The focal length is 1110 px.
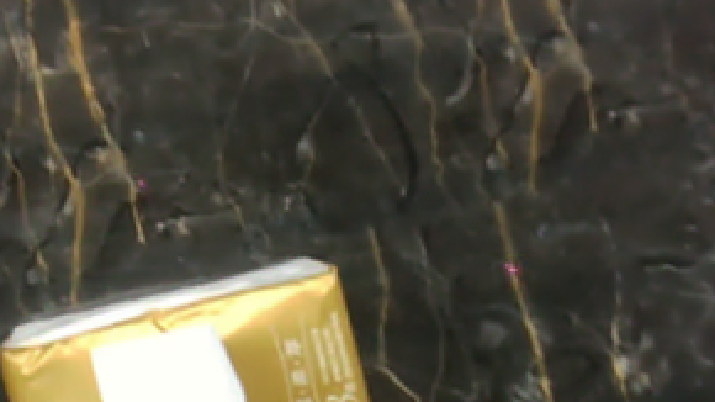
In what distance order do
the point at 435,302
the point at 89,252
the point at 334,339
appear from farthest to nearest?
the point at 435,302
the point at 89,252
the point at 334,339

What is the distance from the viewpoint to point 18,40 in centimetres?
32.6

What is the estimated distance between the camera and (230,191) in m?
0.339

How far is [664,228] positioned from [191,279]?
152 mm

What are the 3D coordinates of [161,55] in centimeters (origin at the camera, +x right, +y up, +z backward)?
(-5.9, 4.4, -33.6)

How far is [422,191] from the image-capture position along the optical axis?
1.161ft

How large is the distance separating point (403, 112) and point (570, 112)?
0.054 meters

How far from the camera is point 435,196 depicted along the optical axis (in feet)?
1.164

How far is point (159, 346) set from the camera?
0.245m

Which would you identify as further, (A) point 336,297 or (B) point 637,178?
(B) point 637,178

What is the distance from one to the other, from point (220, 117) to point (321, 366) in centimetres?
9.2

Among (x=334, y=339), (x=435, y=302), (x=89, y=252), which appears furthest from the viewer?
(x=435, y=302)

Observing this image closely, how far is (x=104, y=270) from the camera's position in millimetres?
329

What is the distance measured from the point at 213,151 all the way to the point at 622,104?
0.131 meters

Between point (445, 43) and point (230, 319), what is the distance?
123mm

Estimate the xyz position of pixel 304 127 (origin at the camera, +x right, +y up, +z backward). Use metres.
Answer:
(-0.016, 0.023, -0.346)

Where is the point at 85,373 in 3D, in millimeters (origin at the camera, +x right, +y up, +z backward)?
(-68, -43, -272)

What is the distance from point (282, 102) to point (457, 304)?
84 mm

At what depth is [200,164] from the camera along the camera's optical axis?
33.8 centimetres

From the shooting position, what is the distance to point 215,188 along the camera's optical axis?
338 millimetres

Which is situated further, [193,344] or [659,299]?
[659,299]

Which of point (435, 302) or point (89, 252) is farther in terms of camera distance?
point (435, 302)

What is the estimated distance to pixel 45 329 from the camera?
287mm
